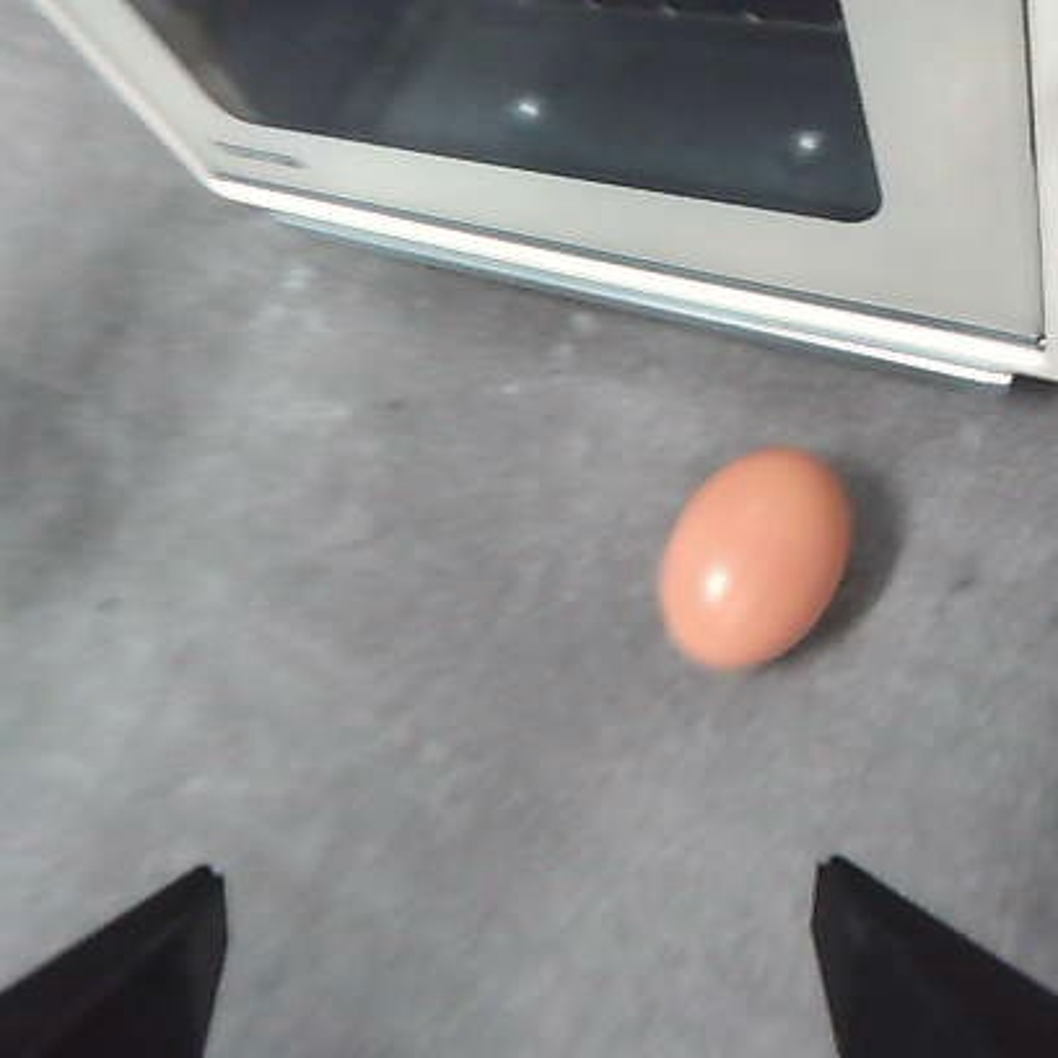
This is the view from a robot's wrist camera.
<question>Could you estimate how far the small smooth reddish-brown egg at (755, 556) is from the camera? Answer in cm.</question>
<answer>Roughly 28.3 centimetres from the viewpoint.</answer>
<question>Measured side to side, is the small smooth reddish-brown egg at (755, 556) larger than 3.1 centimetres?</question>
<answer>yes</answer>
